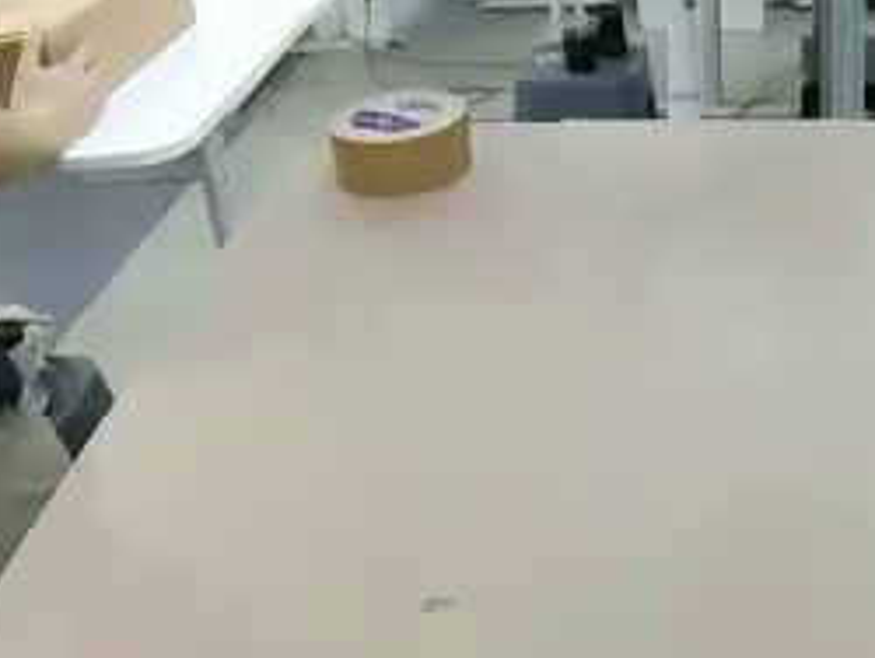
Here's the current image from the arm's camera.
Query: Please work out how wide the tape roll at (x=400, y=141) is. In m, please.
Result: 0.110
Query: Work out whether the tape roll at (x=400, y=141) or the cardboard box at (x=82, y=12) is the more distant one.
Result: cardboard box
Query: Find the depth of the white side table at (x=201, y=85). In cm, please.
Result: 129.2
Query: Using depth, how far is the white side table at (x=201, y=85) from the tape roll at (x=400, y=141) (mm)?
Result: 446
